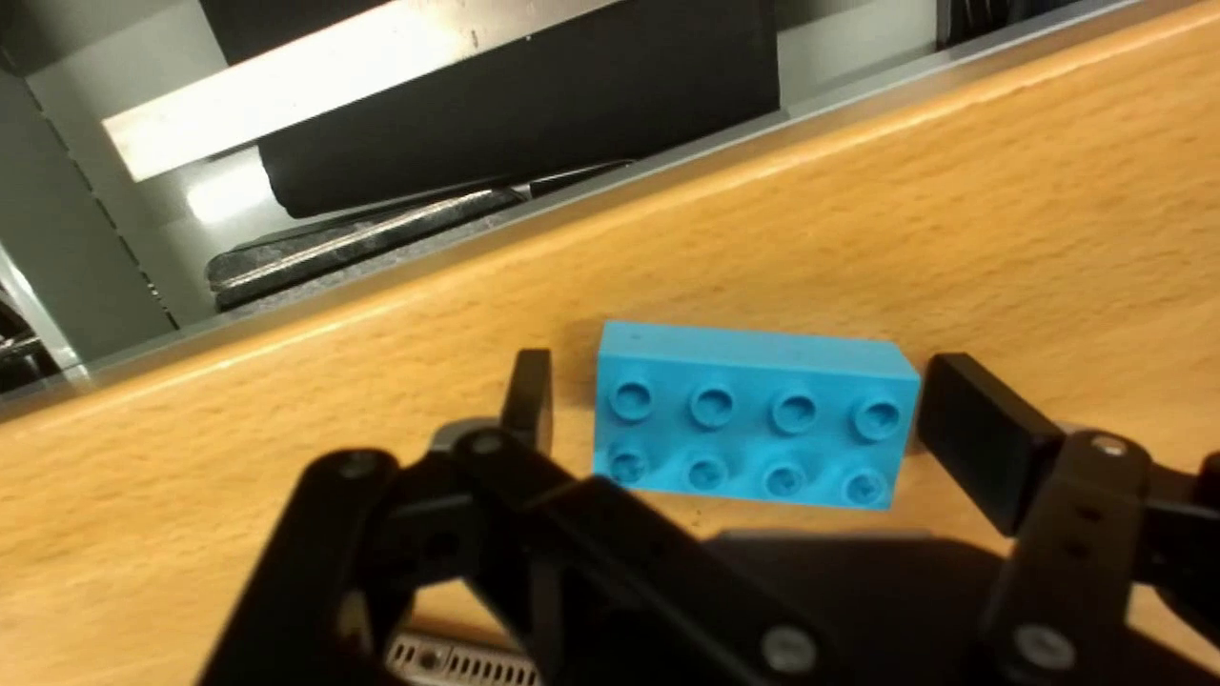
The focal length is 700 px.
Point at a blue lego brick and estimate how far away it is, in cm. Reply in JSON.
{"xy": [756, 415], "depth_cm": 14.6}
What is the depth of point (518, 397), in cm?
13.5
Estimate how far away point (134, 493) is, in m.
0.204
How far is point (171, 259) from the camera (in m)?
0.322
